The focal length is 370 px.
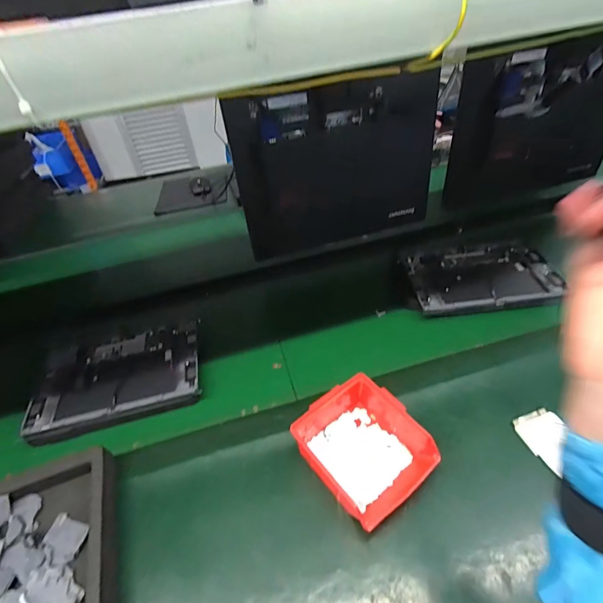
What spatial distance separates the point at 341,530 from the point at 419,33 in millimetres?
478

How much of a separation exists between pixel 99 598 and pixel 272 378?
12.28 inches

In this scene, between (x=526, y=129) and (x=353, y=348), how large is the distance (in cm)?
50.4

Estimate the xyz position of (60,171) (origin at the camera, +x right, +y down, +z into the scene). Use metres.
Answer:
(-1.500, -0.813, 2.309)

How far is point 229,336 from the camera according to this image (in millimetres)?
692

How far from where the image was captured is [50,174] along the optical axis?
2312 mm

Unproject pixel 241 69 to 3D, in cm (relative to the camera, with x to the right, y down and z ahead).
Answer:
(-4.2, -16.3, 25.9)

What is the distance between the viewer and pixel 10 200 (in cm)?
104.0

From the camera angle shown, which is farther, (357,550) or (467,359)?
(467,359)

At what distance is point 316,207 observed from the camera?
2.253 feet

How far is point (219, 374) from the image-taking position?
576 mm

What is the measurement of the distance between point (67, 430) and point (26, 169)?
35.51 inches

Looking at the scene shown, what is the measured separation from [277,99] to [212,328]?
0.40 metres

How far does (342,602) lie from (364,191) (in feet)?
2.00

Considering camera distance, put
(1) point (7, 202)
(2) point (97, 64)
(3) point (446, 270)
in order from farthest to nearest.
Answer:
(1) point (7, 202) → (3) point (446, 270) → (2) point (97, 64)

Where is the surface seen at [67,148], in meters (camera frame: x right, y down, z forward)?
(-1.414, -0.925, 2.241)

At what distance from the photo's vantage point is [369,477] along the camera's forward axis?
445 millimetres

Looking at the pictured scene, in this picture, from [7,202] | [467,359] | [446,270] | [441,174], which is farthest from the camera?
[7,202]

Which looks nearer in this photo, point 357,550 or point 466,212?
point 357,550

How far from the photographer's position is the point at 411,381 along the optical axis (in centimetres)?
53.0

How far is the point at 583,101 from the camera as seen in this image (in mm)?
658

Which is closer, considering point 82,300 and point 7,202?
point 82,300

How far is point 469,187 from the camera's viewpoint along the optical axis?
712 mm
